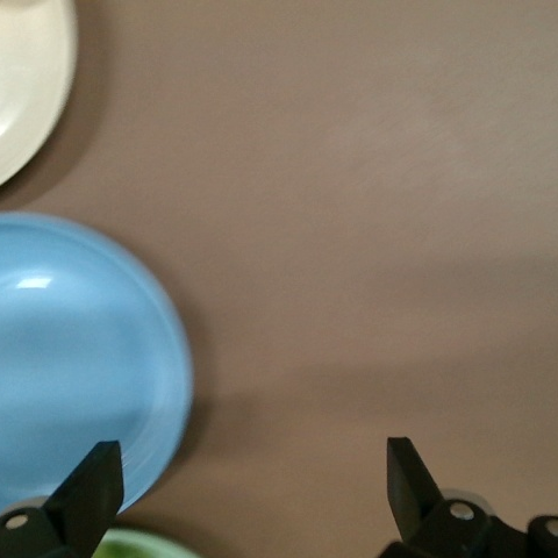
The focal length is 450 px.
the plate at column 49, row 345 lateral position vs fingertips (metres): 0.14 left
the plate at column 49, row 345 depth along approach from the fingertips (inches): 5
